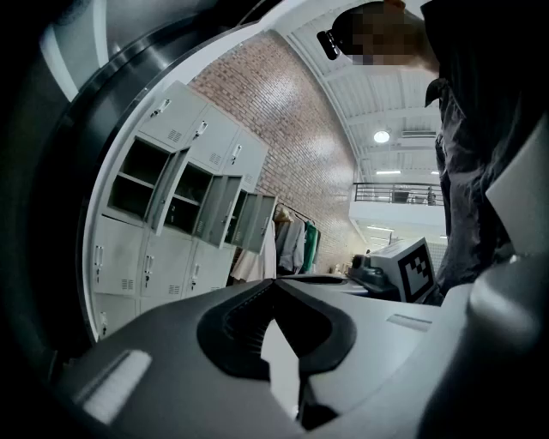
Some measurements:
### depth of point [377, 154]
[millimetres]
4559 millimetres

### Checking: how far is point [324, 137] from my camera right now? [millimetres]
2977 millimetres

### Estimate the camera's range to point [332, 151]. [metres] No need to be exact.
3.38 metres

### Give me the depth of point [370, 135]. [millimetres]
4094 millimetres

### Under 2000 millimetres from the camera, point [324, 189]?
no

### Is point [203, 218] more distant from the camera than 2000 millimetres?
no

